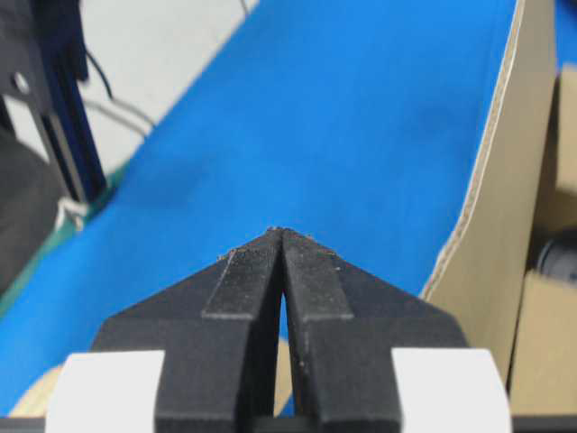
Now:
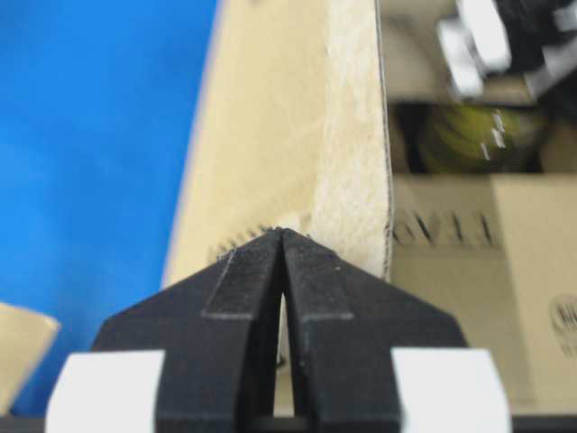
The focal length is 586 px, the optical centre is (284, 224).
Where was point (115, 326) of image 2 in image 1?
on the gripper
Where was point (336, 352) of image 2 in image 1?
on the gripper
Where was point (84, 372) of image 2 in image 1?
on the gripper
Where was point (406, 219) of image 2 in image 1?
out of view
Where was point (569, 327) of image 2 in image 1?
out of view
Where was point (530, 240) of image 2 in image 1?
out of view
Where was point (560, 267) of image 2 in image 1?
out of view
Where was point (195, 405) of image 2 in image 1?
on the gripper
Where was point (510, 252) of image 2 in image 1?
out of view
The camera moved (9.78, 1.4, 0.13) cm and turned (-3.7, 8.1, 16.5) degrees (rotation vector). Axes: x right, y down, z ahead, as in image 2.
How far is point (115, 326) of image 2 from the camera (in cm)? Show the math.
Match in image 1: it moves with the camera, so can't triangulate
Depth ≈ 9.6 cm
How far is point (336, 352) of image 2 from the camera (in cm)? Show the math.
Match in image 1: it moves with the camera, so can't triangulate
Depth ≈ 8.7 cm
